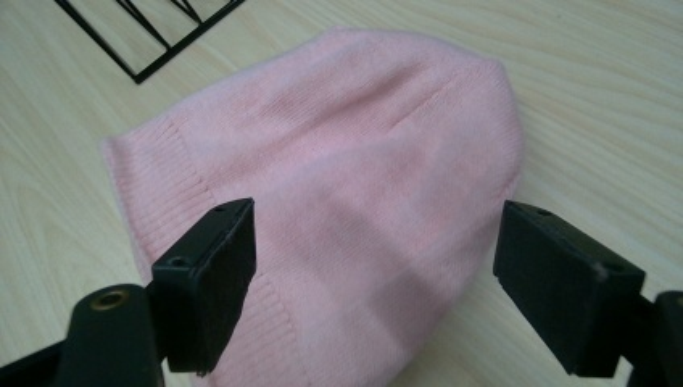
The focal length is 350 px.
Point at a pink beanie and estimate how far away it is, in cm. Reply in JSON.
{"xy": [361, 133], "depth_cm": 18.5}
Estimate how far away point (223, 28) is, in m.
0.26
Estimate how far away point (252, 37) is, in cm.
25.3
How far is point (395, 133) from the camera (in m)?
0.18
